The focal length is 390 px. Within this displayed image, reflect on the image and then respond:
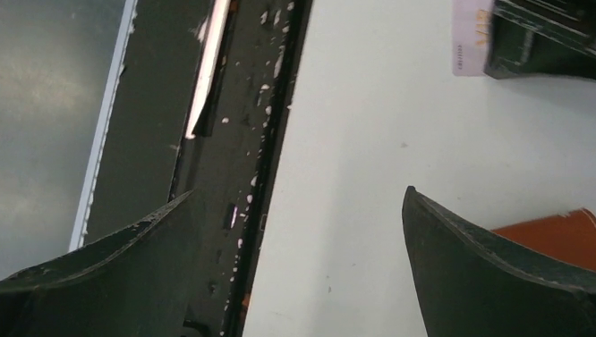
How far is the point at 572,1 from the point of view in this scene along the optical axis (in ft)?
0.575

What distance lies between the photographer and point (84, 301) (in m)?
0.070

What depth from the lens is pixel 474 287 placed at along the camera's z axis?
0.087m

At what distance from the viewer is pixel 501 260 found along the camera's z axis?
0.270 feet

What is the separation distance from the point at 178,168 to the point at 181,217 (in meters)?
0.178

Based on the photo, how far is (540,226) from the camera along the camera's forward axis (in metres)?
0.256

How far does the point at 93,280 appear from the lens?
7.3 cm

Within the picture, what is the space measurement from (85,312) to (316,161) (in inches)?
8.80

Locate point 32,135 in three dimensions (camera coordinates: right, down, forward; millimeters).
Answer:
(-205, -26, 299)

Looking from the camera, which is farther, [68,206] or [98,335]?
[68,206]

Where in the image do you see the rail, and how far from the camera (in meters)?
(210, 39), 0.291 meters

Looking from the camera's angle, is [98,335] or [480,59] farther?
[480,59]

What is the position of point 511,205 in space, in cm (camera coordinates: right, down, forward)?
(15.3, 2.6, 27.3)

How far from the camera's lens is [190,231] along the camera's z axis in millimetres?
132

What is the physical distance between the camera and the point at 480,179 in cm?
27.5

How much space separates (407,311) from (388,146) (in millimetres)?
120

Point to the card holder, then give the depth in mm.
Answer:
(561, 236), 251 mm

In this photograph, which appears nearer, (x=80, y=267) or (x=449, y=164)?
(x=80, y=267)

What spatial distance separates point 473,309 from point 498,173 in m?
0.216
